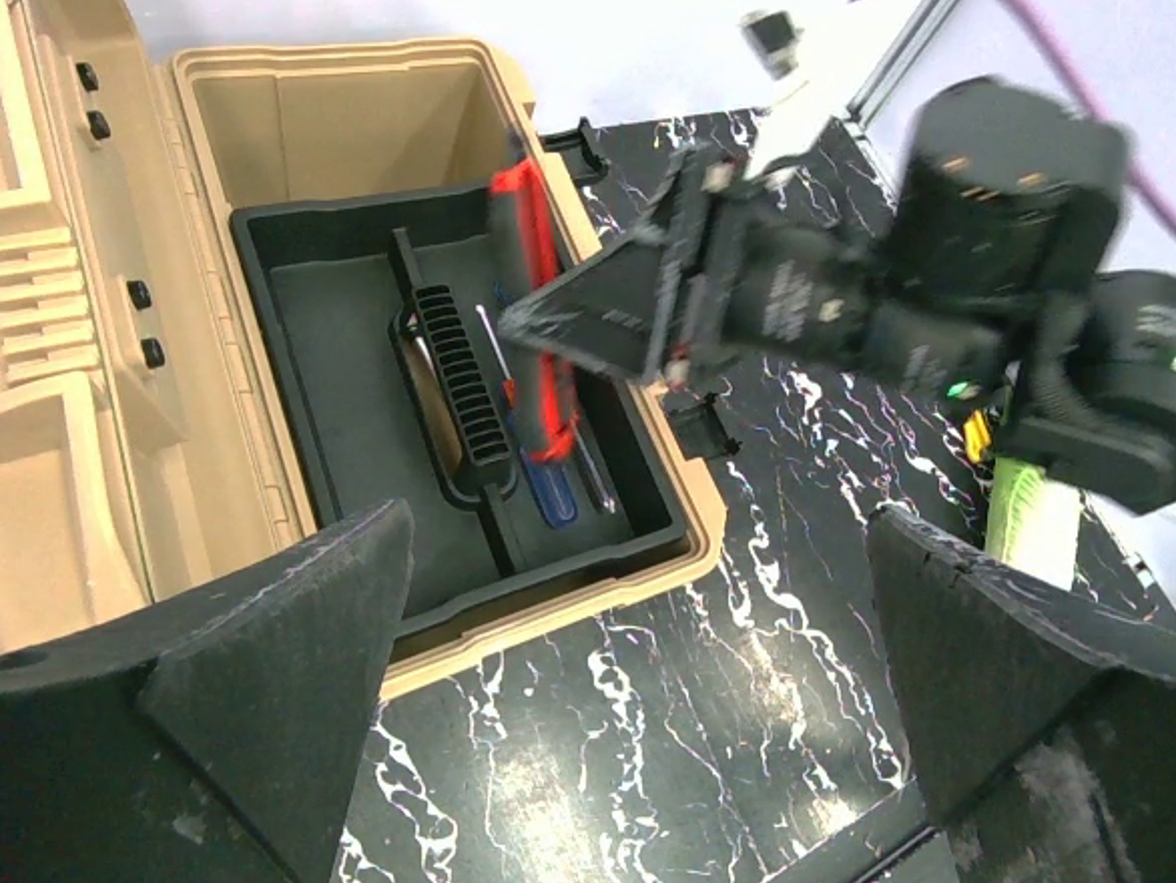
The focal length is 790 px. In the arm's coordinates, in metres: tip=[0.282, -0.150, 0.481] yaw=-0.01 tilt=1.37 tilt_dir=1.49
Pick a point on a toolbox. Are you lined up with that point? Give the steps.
Toolbox: at (243, 229)
Spot straight below the gripper: (432, 746)
Offset right in the image ≈ -0.162 m
Offset up in the image ≈ 0.266 m
Image right, in the arm's axes = (cos(yaw), sin(yaw)) = (cos(-0.01), sin(-0.01)) = (1.000, -0.010)
Image up, in the arm's axes = (-sin(yaw), cos(yaw)) = (0.010, 1.000)
Move = offset right · image right + offset up · image up = -0.162 · (1.000, -0.010) + 0.266 · (0.010, 1.000) = (-0.159, 0.268) m
Goal = tip + move = (0.282, -0.150) + (-0.159, 0.268) = (0.123, 0.118) m
Distance to move = √((-0.159)² + 0.268²) = 0.312 m
Lined up (within 0.02 m)? 0.312 ≥ 0.02, so no
